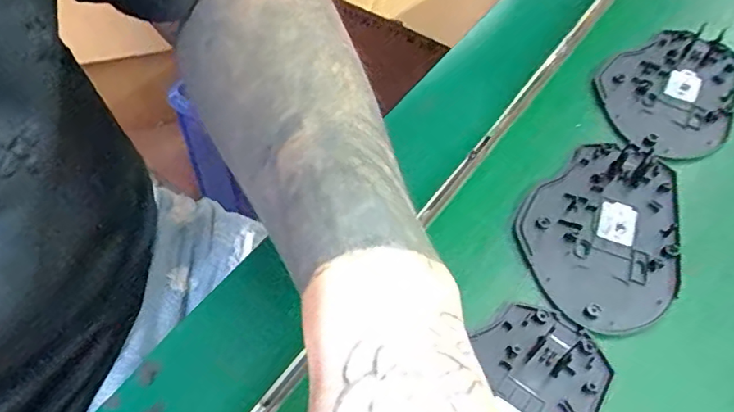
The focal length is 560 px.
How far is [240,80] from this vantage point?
22.4 cm

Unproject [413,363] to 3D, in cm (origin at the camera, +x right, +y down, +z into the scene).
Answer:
(1.2, 4.2, 14.8)

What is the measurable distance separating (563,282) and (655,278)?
0.04 metres

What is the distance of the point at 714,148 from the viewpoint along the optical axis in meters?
0.32

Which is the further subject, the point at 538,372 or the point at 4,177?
the point at 538,372

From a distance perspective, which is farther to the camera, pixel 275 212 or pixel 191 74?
pixel 191 74

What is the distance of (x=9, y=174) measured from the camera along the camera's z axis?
199mm

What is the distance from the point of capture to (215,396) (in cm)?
23.9

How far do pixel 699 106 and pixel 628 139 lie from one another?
0.06 m

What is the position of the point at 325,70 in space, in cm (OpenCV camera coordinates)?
(-1.7, -5.4, 22.2)

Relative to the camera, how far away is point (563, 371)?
23.9cm

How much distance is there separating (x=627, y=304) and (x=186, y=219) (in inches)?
11.93

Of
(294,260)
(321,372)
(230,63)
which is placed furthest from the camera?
(230,63)

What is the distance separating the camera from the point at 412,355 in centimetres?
14.9

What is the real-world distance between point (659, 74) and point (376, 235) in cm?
27.4

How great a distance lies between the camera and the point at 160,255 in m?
0.39

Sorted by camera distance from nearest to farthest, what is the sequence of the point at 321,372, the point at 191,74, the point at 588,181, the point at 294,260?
the point at 321,372
the point at 294,260
the point at 191,74
the point at 588,181

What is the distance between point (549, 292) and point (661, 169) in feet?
0.33

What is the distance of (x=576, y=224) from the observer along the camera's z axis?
0.28 metres

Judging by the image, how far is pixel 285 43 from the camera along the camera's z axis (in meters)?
0.23

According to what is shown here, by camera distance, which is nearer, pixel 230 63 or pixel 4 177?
pixel 4 177

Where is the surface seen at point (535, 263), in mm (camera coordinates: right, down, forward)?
(80, 28, 271)

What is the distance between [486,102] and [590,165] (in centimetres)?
15.7
